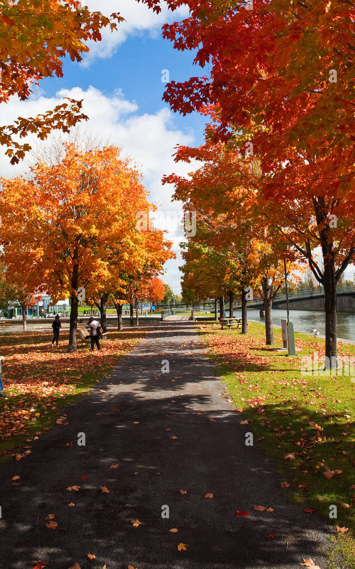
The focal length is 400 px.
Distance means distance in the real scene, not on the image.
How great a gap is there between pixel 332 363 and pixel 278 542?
9.17 m

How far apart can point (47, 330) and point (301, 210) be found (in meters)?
37.6

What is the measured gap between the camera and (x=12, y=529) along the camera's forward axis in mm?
4412

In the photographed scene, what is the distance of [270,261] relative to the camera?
1415 centimetres

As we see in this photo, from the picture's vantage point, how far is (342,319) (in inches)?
2298

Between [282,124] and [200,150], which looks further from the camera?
[200,150]

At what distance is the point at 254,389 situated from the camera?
421 inches

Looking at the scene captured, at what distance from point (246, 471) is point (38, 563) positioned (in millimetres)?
3009

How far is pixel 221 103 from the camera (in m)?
7.26

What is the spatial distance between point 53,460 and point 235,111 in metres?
6.74

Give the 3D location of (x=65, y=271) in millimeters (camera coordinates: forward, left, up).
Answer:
(19305, 5508, 692)

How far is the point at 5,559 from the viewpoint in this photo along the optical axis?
154 inches

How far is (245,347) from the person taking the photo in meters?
19.9

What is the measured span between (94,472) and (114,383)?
617cm

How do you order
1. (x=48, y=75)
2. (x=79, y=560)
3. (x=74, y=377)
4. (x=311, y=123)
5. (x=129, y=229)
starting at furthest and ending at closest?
(x=129, y=229) > (x=74, y=377) > (x=48, y=75) > (x=311, y=123) > (x=79, y=560)

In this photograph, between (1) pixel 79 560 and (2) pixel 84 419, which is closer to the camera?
(1) pixel 79 560

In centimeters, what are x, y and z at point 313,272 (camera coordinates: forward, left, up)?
(1353, -456, 45)

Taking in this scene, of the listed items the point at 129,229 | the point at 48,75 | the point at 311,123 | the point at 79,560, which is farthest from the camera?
the point at 129,229

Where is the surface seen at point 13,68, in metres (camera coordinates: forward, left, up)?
(7.21, 3.17, 4.17)

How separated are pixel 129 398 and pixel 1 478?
464cm

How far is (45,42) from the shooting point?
202 inches

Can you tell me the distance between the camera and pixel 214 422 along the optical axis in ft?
26.6

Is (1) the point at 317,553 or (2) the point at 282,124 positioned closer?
(1) the point at 317,553
